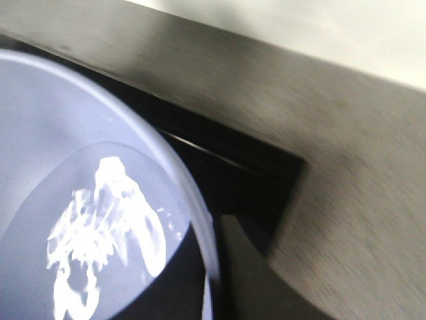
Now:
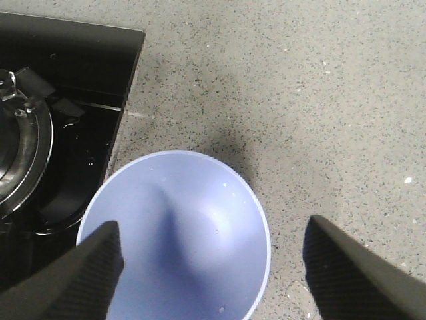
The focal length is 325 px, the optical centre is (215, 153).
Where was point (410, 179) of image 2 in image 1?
out of view
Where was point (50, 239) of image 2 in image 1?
out of view
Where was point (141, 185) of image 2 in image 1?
out of view
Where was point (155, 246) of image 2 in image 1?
out of view
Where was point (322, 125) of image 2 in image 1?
out of view
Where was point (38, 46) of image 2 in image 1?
[191, 146]
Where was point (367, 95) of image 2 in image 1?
out of view
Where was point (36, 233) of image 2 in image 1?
out of view
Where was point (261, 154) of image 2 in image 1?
out of view
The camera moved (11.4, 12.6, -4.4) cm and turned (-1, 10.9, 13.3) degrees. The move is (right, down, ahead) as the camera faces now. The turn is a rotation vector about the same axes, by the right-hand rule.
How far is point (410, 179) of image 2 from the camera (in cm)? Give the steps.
Same point in image 1: out of view, so can't triangulate
Depth ≈ 30.9 cm
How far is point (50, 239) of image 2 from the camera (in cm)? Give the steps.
Same point in image 1: out of view, so can't triangulate
Depth ≈ 32.7 cm
